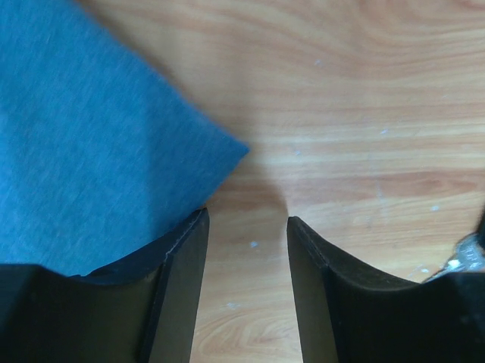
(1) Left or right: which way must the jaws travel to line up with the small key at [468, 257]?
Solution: right
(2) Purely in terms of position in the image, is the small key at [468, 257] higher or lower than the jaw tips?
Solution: lower
